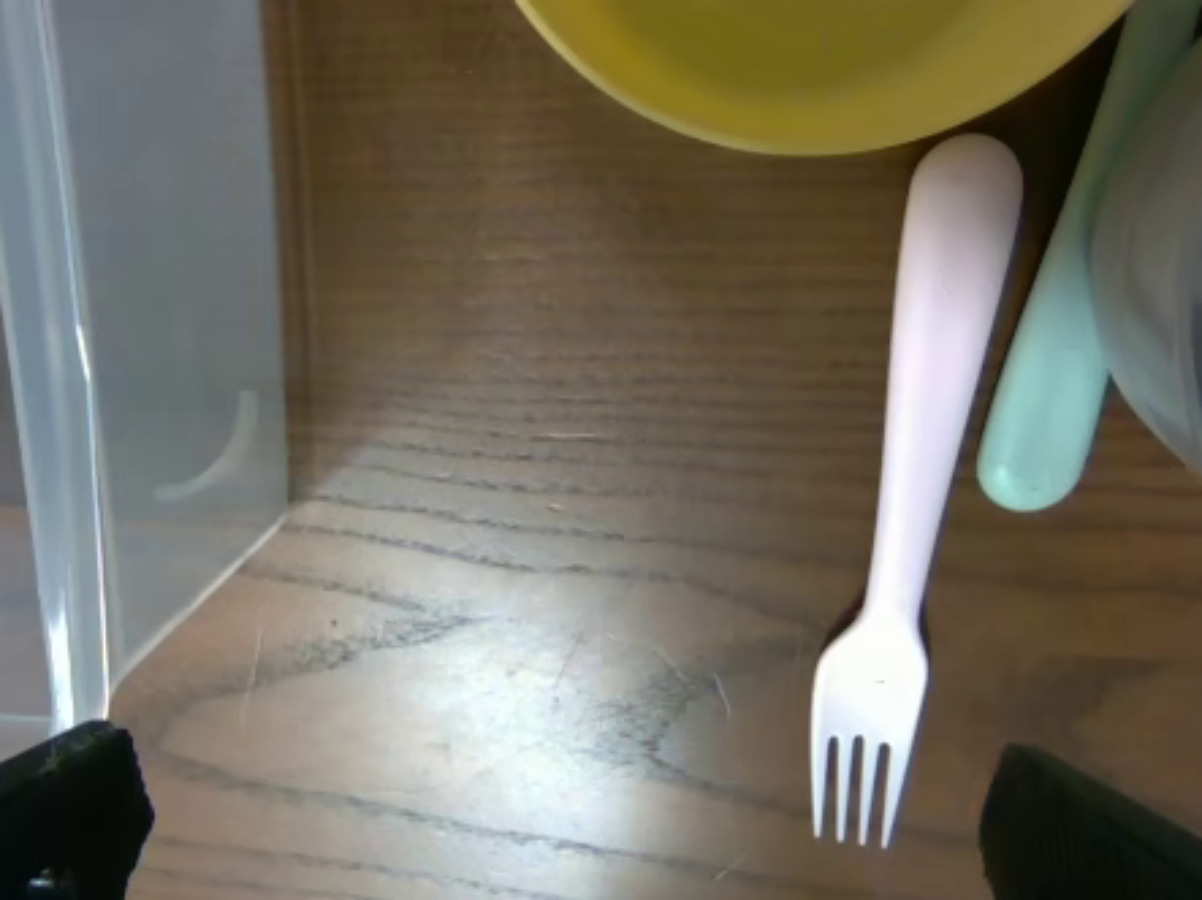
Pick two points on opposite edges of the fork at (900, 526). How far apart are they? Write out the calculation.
Actual size ~ 16.6 cm
Edge pixels: (840, 838), (977, 136)
Size in pixels = sqrt((977 - 840)**2 + (838 - 136)**2) = 715 px
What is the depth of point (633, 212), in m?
0.191
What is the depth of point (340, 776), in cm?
24.2
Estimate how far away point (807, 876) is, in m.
0.229
